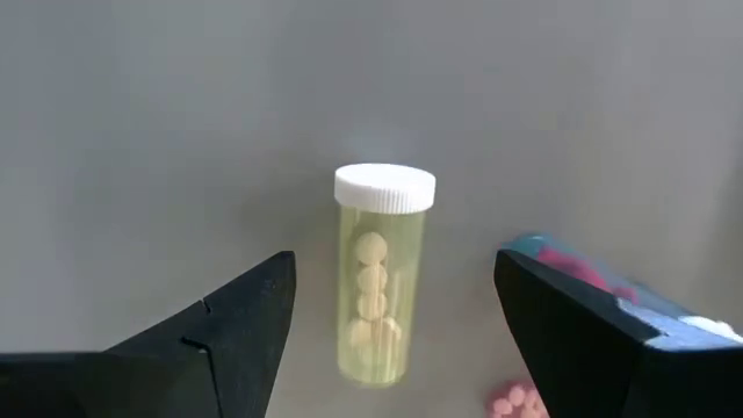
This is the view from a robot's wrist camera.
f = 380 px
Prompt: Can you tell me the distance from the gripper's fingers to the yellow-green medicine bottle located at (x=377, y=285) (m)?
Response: Roughly 0.009 m.

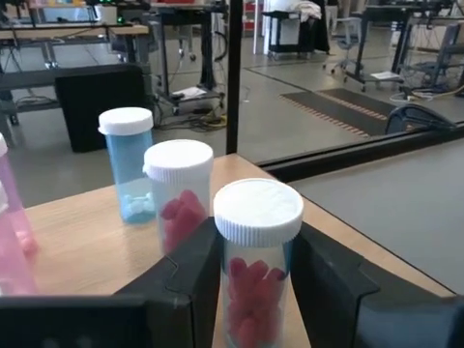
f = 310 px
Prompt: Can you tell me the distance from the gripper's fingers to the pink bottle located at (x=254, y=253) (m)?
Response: Roughly 0.020 m.

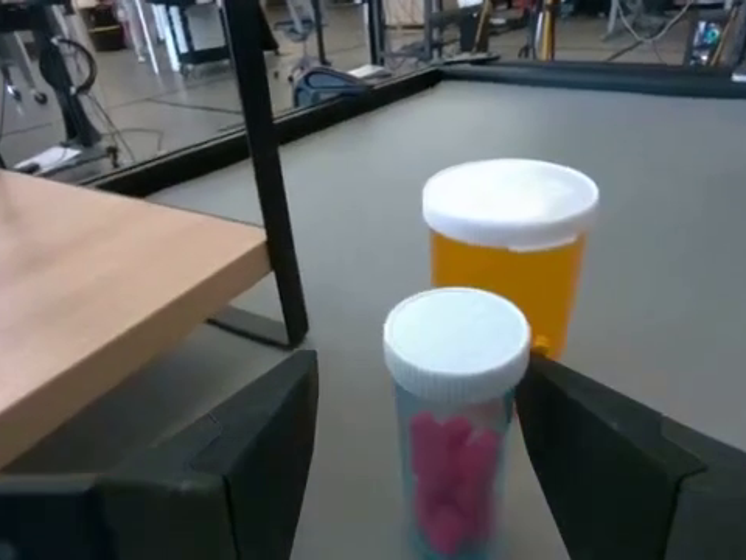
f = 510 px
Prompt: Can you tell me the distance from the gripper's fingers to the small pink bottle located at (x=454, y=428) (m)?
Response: Roughly 0.021 m.

